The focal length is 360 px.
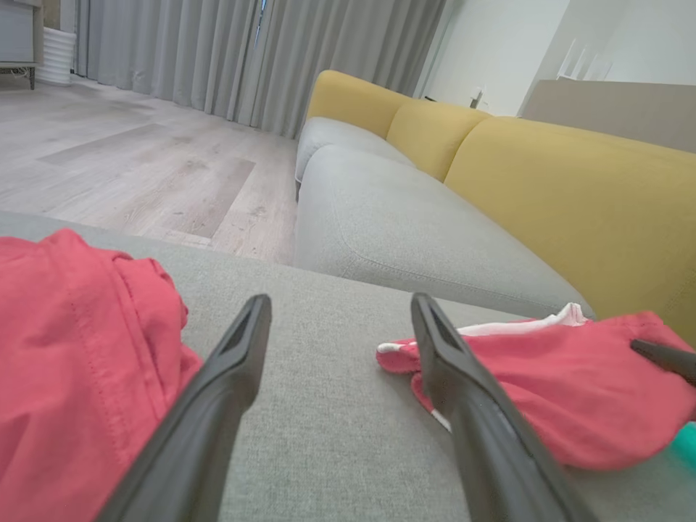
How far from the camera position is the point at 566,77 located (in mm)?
1643

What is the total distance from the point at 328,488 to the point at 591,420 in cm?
16.7

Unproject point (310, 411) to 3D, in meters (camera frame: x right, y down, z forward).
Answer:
(-0.022, 0.087, 0.201)

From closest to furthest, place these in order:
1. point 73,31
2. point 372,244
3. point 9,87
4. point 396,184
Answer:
point 372,244 → point 396,184 → point 9,87 → point 73,31

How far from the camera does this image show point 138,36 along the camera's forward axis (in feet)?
9.658

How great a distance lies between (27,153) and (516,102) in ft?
7.000

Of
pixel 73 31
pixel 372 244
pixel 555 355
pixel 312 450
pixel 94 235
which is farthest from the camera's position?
pixel 73 31

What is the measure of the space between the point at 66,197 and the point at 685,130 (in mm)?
1852

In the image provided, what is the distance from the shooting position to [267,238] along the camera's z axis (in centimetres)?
129.0

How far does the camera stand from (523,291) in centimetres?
64.2

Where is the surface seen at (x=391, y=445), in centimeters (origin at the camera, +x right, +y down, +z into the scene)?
(2.5, 10.5, 19.7)

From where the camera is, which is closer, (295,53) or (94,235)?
(94,235)

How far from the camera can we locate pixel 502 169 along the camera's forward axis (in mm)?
1227

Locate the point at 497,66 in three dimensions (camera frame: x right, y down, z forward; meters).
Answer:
(0.841, -1.094, 2.037)

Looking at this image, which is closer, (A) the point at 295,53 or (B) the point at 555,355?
(B) the point at 555,355

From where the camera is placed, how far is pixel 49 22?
226.7 centimetres

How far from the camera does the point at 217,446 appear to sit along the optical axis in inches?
2.61

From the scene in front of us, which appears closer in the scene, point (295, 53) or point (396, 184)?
point (396, 184)

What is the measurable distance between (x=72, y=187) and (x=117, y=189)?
0.139 metres

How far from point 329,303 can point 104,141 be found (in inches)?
74.57

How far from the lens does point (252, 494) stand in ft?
0.493

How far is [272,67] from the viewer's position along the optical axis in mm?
3188

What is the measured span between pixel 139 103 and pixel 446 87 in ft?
7.728
